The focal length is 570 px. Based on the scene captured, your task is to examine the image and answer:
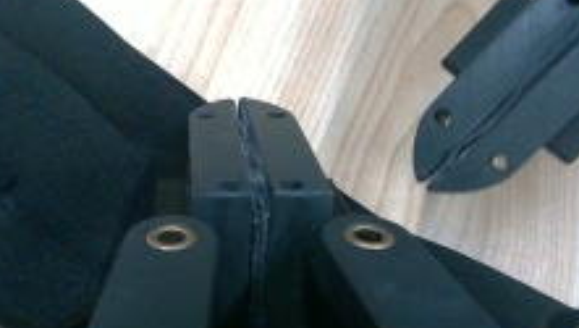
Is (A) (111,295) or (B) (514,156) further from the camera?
(B) (514,156)

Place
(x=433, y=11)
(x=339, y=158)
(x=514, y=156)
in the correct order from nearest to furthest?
1. (x=514, y=156)
2. (x=339, y=158)
3. (x=433, y=11)

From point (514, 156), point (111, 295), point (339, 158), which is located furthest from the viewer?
point (339, 158)

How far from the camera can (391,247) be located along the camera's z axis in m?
0.077

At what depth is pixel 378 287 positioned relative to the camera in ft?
0.225

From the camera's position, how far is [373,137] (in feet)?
0.457

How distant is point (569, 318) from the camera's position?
67mm

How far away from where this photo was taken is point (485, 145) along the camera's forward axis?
0.109 meters

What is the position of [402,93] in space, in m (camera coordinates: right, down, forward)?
(0.027, -0.018, 0.147)

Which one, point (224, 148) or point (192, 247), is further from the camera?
point (224, 148)

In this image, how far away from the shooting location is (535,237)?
0.139 metres

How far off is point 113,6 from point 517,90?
0.092m

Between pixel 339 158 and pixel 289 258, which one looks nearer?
pixel 289 258

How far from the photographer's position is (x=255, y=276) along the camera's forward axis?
87mm

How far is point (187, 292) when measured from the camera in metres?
0.065

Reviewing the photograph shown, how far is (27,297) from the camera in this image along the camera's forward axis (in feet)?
0.300

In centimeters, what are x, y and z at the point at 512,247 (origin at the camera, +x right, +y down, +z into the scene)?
(4.8, 1.9, 13.6)

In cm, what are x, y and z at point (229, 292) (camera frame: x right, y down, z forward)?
(-0.9, 1.9, 8.6)

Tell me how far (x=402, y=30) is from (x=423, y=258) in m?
0.095

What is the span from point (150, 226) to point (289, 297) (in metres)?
0.025

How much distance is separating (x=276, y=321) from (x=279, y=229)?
1.5 centimetres

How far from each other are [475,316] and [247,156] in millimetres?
44

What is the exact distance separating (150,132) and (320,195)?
0.043m
